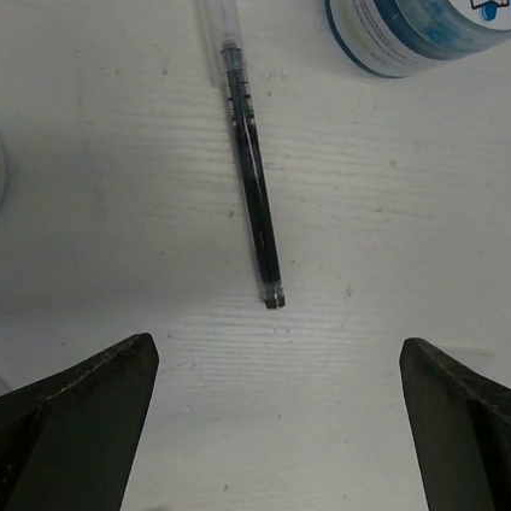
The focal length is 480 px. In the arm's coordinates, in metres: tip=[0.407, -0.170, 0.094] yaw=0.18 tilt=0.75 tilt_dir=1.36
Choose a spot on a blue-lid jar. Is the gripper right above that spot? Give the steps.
Blue-lid jar: pixel (394, 39)
Where the gripper would land: (230, 300)
Error right in the image ≈ 0.054 m
Error up in the image ≈ 0.103 m
Image right, in the arm's axes = (cos(yaw), sin(yaw)) = (cos(0.18), sin(0.18)) = (0.984, 0.179)
Image up, in the arm's axes = (-sin(yaw), cos(yaw)) = (-0.179, 0.984)
Move = error right * image right + error up * image up = 0.054 * (0.984, 0.179) + 0.103 * (-0.179, 0.984) = (0.035, 0.111) m
New position = tip + move = (0.407, -0.170) + (0.035, 0.111) = (0.442, -0.059) m
Length of the move = sqrt(0.035^2 + 0.111^2) = 0.116 m
Lined up (within 0.02 m)? 0.116 >= 0.02, so no
